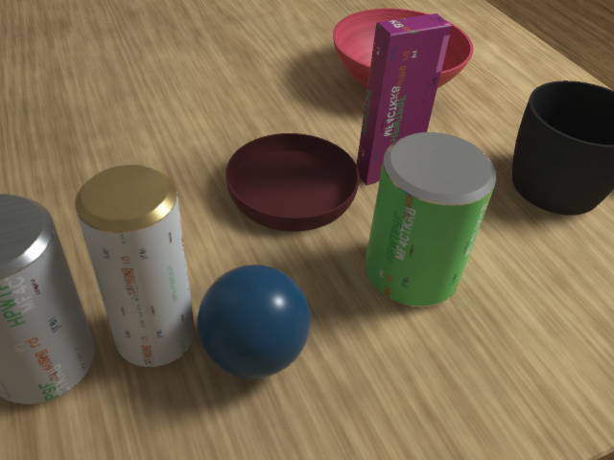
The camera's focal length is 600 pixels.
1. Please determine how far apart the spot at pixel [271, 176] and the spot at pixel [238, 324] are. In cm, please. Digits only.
21.6
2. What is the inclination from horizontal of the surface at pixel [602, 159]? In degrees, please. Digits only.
89
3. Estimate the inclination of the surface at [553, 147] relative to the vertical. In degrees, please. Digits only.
1
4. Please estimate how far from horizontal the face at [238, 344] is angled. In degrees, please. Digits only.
62
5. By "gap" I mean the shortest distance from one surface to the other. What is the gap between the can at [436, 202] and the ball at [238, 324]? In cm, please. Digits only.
6.8
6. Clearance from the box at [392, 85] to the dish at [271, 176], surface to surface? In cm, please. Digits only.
0.7
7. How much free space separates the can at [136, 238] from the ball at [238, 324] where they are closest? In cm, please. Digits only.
0.7
